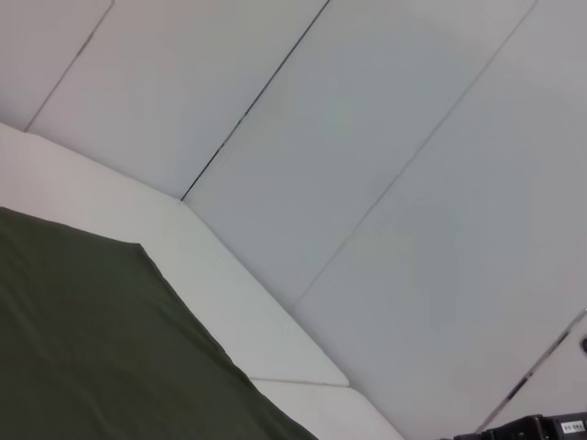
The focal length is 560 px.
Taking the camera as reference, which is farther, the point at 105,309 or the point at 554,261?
the point at 554,261

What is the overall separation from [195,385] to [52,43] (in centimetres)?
61.4

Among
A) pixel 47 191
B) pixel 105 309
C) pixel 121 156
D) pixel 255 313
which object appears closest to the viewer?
pixel 105 309

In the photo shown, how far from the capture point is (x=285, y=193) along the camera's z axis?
113.4cm

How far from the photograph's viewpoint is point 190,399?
0.55 metres

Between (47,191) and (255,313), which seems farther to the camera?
(255,313)

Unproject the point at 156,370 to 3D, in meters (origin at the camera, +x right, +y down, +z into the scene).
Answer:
(-0.128, 0.144, 0.549)

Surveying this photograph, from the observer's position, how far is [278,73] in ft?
3.91

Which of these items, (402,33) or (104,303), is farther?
(402,33)

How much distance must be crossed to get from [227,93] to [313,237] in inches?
13.79

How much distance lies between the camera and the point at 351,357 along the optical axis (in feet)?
3.25

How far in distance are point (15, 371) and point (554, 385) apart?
73.2 cm

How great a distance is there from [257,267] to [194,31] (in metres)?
0.47

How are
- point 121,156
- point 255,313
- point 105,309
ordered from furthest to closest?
point 121,156 → point 255,313 → point 105,309

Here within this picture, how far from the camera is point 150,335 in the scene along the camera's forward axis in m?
0.60

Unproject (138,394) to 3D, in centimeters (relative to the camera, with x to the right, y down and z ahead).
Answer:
(-13.1, 15.0, 49.3)

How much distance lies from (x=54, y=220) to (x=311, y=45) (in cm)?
68.0

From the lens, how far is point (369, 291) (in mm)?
1000

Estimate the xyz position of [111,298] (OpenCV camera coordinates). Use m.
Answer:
(-0.193, 0.082, 0.616)

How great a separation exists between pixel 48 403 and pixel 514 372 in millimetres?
691

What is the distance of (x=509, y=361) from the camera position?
86.3 centimetres

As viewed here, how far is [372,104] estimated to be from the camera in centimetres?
106.9

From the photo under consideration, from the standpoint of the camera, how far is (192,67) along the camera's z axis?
3.496ft
